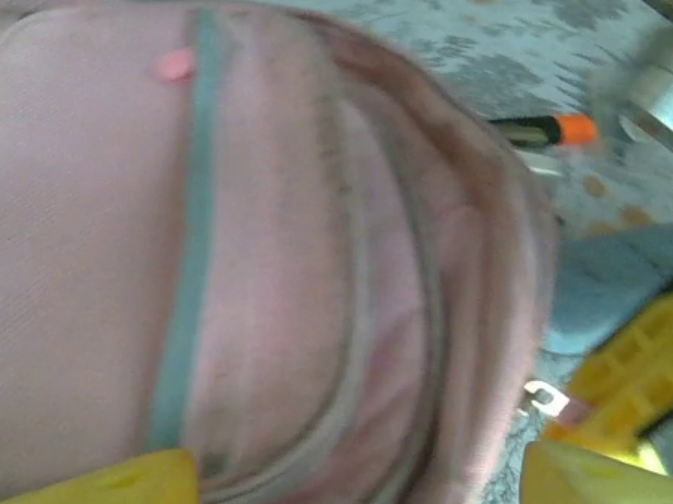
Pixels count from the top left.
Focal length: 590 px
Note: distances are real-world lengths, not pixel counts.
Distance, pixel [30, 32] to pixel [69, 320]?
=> 14.2 centimetres
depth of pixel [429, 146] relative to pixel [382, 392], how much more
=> 7.4 centimetres
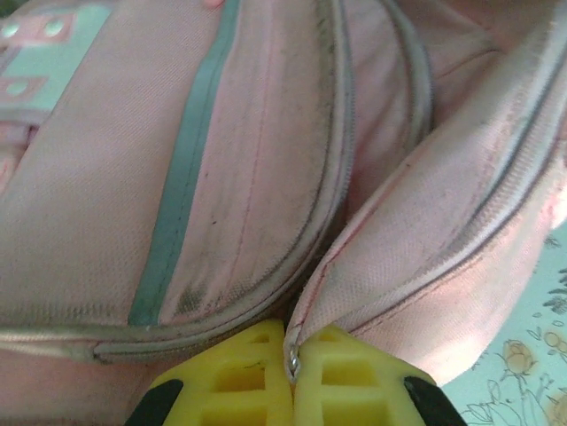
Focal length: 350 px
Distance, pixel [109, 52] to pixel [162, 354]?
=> 17.3 centimetres
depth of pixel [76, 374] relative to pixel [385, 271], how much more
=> 3.1 centimetres
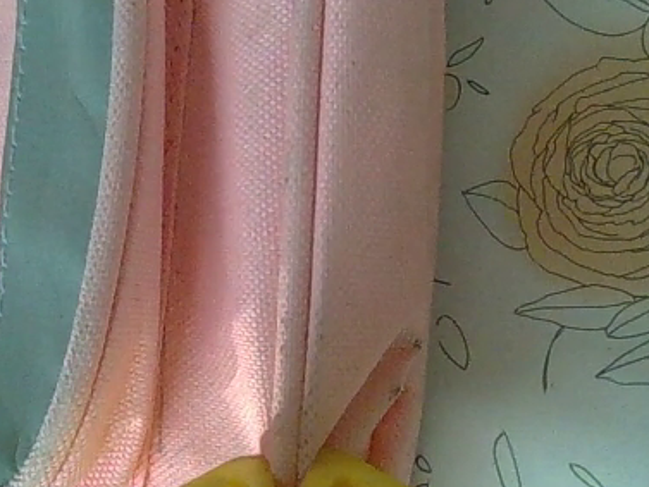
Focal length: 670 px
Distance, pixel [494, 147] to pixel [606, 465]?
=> 6.0 centimetres
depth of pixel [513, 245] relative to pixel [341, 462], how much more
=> 4.0 centimetres
